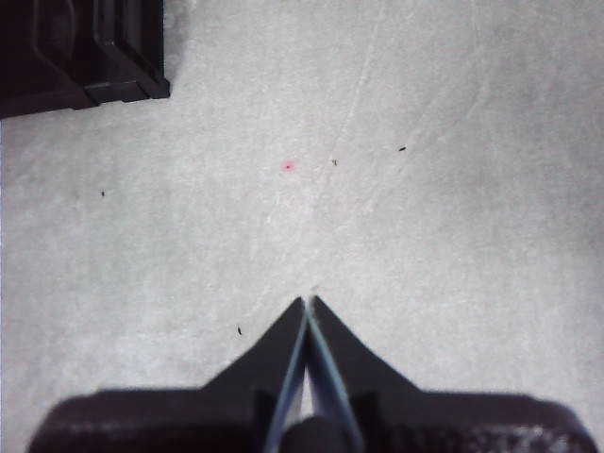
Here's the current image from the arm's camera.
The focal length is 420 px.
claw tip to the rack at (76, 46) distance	0.36 meters
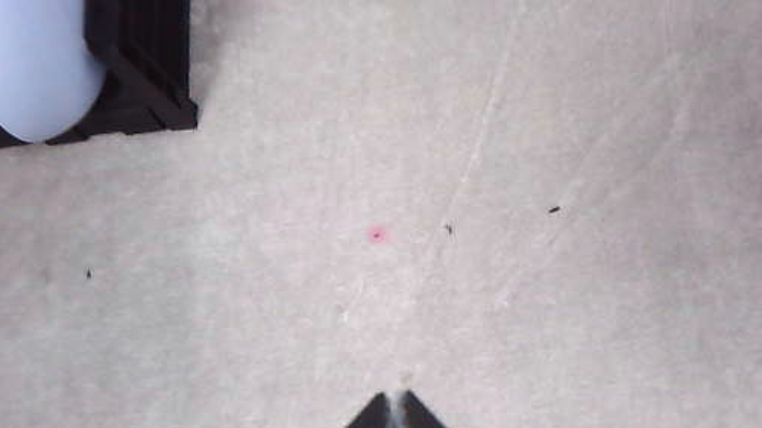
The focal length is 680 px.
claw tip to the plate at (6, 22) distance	0.23 meters
